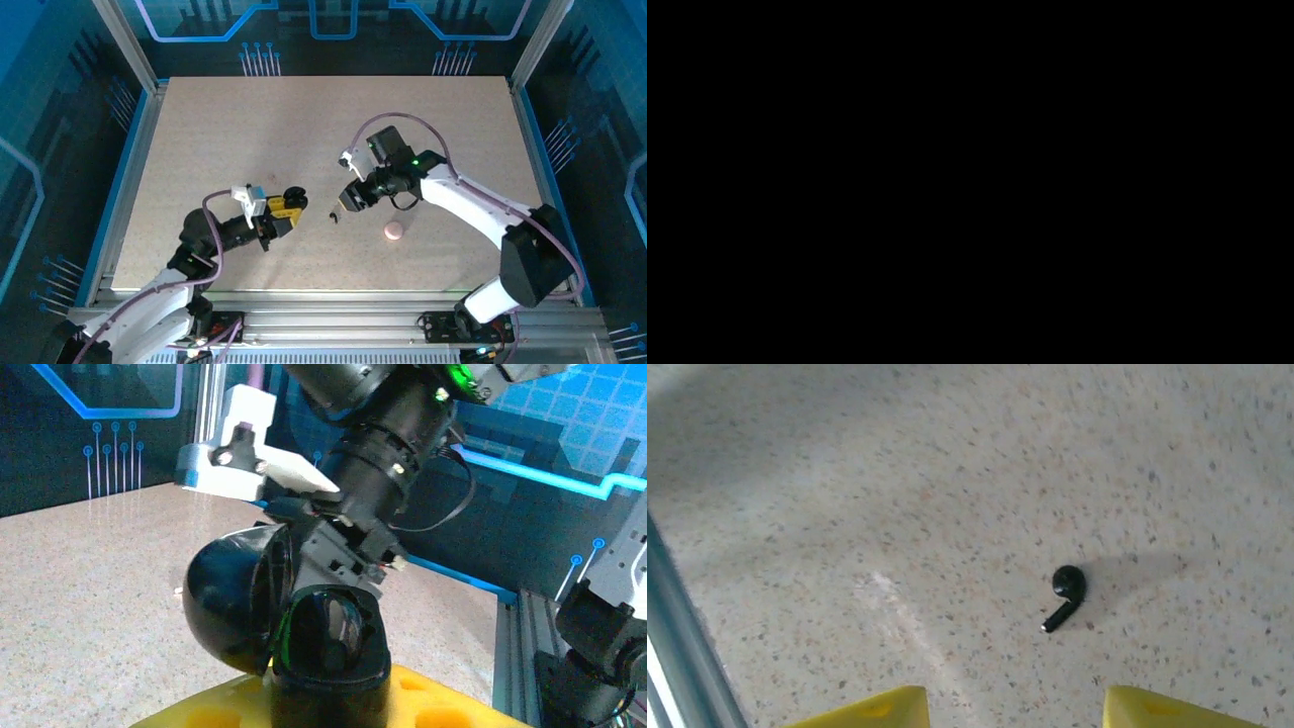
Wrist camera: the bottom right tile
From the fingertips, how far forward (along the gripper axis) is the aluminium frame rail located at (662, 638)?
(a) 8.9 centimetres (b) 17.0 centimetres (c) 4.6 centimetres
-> (b)
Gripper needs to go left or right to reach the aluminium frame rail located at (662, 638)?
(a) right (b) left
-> (b)
